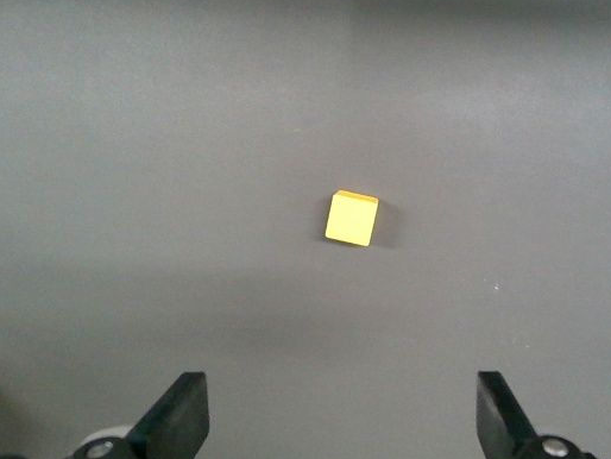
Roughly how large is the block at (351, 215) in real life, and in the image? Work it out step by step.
Real span ≈ 5.5 cm
Opposite edges: (346, 241), (357, 193)
Span in the image = sqrt((357 - 346)^2 + (241 - 193)^2) = 49 px
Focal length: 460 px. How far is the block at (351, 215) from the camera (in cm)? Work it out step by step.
Depth = focal length * real span / span in the image = 460 * 5.5 / 49 = 51.6 cm
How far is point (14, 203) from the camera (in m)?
0.584
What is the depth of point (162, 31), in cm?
54.0
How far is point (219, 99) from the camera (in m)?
0.549
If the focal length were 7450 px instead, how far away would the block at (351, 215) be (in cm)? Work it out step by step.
Depth = focal length * real span / span in the image = 7450 * 5.5 / 49 = 836.2 cm
